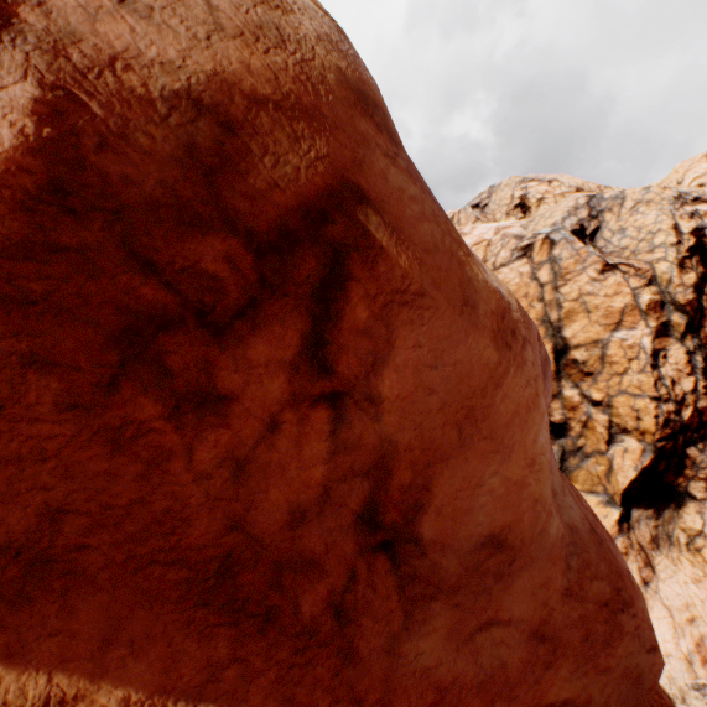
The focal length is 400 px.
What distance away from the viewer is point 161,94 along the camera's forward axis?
2.51 m

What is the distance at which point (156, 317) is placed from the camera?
252 cm

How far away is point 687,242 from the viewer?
1987cm

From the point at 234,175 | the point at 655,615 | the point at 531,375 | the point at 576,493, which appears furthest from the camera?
the point at 655,615

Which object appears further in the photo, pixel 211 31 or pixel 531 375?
pixel 531 375

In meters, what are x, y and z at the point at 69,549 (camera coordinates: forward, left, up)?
(2.57, 1.81, -1.26)

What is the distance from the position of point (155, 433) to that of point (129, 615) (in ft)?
4.06

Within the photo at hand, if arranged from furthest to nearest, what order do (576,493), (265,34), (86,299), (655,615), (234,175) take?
(655,615) > (576,493) > (265,34) > (234,175) > (86,299)

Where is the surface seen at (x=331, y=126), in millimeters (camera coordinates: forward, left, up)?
(3072, 164, 1714)

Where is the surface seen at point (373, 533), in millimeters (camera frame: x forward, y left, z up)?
(3444, -178, -1589)

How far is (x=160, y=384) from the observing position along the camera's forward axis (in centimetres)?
257

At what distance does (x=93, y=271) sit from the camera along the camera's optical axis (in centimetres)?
239

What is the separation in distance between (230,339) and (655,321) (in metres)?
23.5

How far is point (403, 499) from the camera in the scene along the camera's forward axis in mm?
3573

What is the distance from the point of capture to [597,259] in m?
20.9

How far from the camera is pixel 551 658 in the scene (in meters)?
4.52

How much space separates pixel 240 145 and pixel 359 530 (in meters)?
3.07

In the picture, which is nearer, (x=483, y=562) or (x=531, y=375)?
(x=483, y=562)

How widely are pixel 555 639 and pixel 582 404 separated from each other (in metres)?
18.9

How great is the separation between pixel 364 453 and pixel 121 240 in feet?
7.44

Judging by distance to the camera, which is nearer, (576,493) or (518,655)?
(518,655)

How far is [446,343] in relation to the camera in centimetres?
352

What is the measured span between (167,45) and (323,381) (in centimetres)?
237
